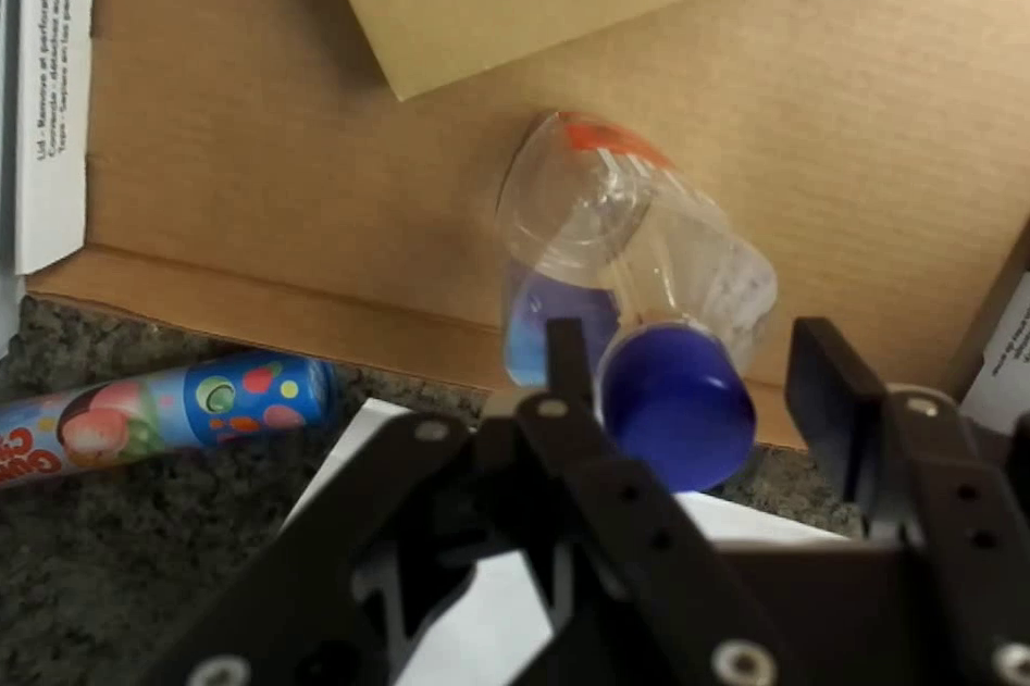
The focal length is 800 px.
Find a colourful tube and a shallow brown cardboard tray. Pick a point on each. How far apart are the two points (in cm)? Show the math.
Colourful tube: pixel (249, 394), depth: about 31.5 cm
Shallow brown cardboard tray: pixel (873, 91), depth: about 31.7 cm
Difference across the image: about 27.5 cm
Depth difference = 31.7 - 31.5 = 0.2 cm
Straight-line distance = sqrt(difference across the image^2 + depth difference^2) = sqrt(27.5^2 + 0.2^2) = 27.5 cm
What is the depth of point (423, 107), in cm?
30.5
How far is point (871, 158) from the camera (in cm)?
32.8
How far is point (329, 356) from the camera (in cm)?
30.2
